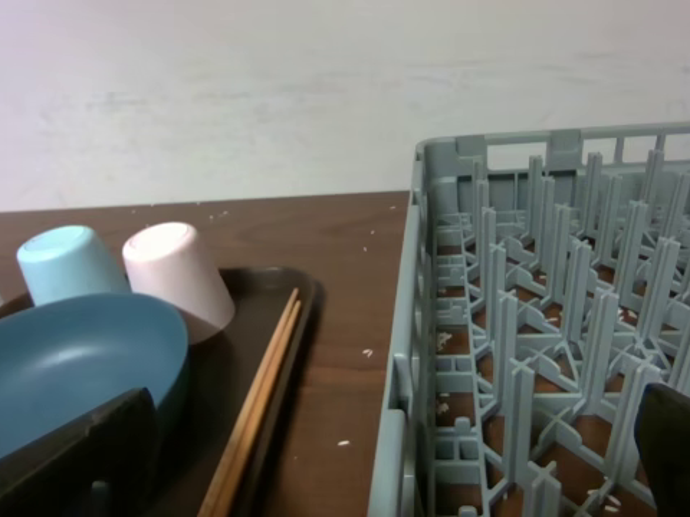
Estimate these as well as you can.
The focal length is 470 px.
Question: How far is the bowl at (89, 346) from where the fingertips are? Tell me briefly.
Answer: I'd put it at 361 millimetres.

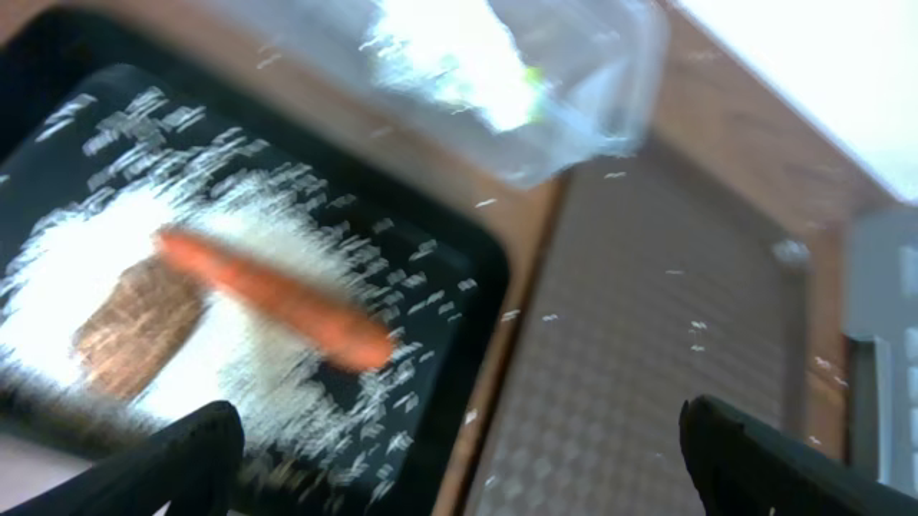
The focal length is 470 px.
Question: How far is the carrot at (342, 330) from where the fingertips are? Tell me briefly.
Answer: I'd put it at 160 millimetres.

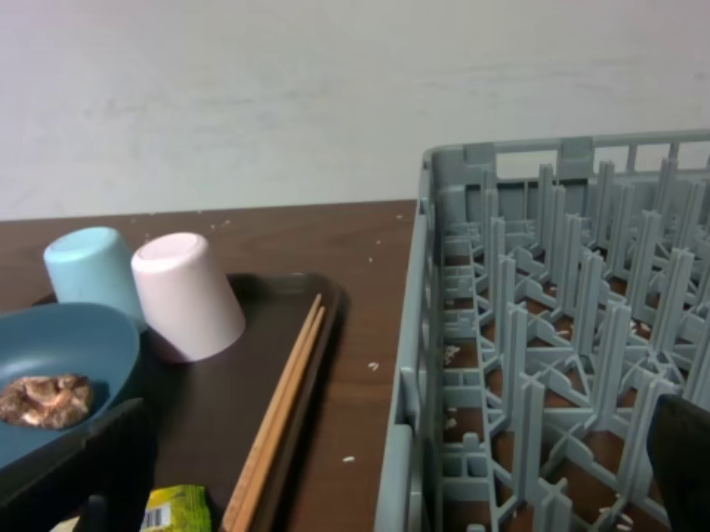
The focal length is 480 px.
Question: How far is the bowl at (70, 337) from where the fingertips are? Tell me briefly.
Answer: I'd put it at 378 millimetres.

